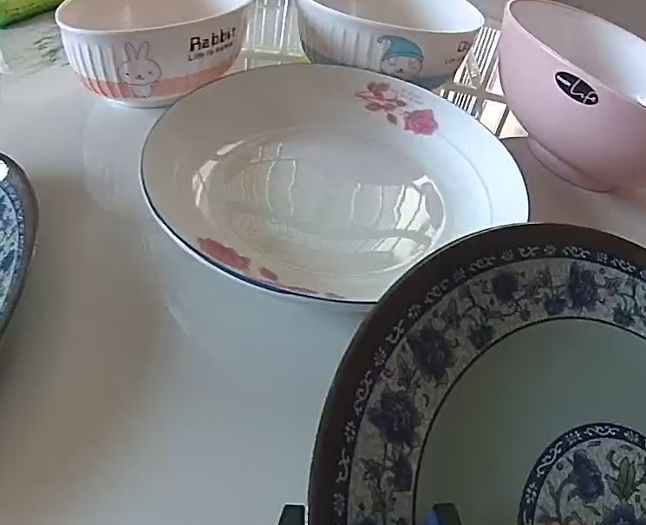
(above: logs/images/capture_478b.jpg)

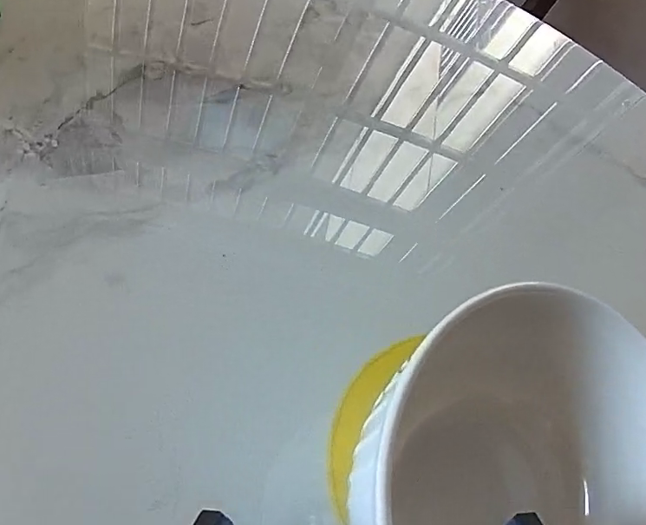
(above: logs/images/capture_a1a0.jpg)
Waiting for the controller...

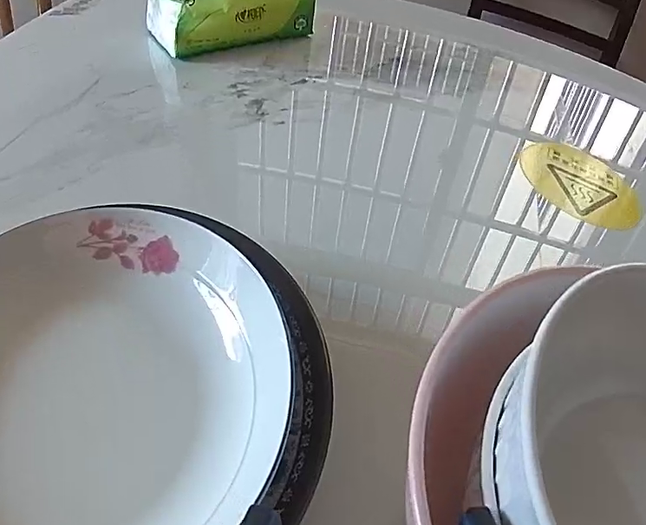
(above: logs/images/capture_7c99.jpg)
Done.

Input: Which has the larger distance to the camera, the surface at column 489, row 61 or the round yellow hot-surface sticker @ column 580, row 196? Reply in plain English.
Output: The farther one is the surface at column 489, row 61.
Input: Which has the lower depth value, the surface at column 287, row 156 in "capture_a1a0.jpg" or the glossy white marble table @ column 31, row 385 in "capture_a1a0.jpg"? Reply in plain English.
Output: The glossy white marble table @ column 31, row 385 in "capture_a1a0.jpg", it seems.
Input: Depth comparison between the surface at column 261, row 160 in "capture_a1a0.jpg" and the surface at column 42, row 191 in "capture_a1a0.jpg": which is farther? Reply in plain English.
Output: The surface at column 261, row 160 in "capture_a1a0.jpg" is farther.
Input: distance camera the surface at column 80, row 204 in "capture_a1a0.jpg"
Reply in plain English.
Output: 0.173 meters or so.
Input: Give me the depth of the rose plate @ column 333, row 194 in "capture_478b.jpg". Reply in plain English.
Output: Looks like 0.254 meters.
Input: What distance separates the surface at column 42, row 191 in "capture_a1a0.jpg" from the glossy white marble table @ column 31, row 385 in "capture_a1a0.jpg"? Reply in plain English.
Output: My estimate is 0.070 meters.
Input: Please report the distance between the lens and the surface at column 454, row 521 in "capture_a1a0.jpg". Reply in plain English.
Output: Estimated at 0.151 meters.
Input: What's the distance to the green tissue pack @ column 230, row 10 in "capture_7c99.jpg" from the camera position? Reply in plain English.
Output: Roughly 0.413 meters.
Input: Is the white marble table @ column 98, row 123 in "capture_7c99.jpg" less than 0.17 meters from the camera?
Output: nope
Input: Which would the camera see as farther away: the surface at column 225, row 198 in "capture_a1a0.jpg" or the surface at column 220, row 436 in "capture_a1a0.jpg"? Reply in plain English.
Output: It's the surface at column 225, row 198 in "capture_a1a0.jpg".
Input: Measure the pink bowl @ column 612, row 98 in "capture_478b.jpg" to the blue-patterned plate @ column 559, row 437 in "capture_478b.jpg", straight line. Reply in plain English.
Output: Straight line: 0.166 meters.
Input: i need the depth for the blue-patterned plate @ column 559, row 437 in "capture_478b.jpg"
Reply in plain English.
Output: Close to 0.142 meters.
